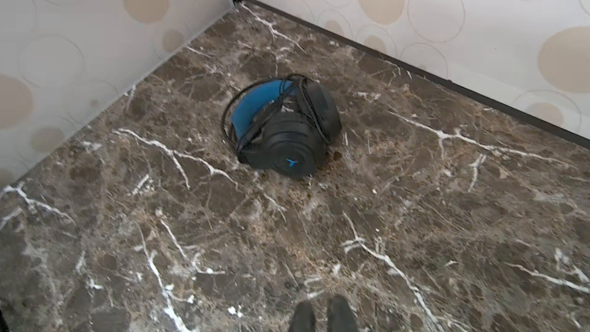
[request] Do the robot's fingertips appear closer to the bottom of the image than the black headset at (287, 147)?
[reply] yes
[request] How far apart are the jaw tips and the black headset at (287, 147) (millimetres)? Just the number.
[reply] 350
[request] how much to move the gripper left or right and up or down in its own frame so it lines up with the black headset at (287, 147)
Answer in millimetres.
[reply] left by 44, down by 123
